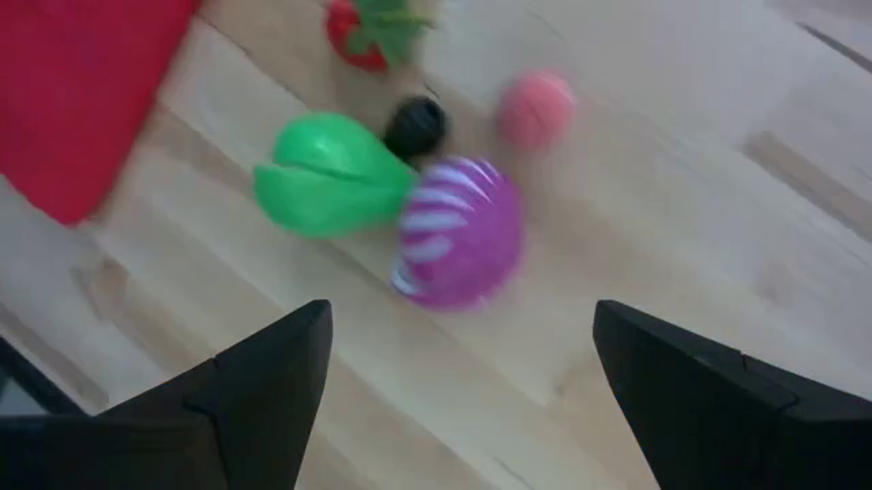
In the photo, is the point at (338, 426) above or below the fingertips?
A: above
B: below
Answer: B
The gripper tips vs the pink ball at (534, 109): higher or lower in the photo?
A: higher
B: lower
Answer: B
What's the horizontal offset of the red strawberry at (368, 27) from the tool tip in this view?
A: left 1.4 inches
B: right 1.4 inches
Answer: A
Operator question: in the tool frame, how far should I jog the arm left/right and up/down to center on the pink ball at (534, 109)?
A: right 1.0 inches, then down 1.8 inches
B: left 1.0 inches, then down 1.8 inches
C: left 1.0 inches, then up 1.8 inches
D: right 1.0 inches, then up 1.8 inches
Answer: D
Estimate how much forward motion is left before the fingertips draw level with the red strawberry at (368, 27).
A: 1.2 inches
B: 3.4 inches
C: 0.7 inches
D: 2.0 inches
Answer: B
